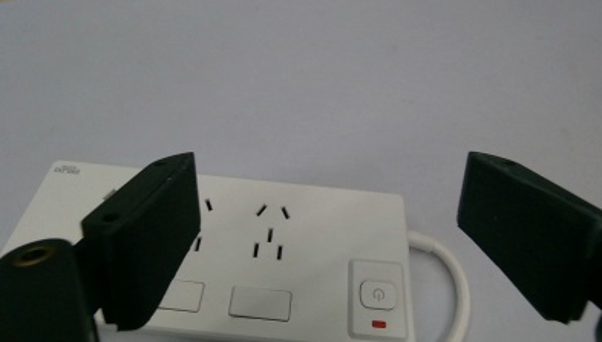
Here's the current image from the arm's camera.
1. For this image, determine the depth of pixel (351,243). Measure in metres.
0.18 metres.
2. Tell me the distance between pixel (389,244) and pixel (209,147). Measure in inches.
6 inches.
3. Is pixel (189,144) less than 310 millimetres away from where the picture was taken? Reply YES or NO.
YES.
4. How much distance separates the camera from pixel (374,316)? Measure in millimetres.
161 millimetres.
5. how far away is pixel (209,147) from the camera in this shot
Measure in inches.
9 inches.
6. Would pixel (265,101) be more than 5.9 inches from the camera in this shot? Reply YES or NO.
YES.
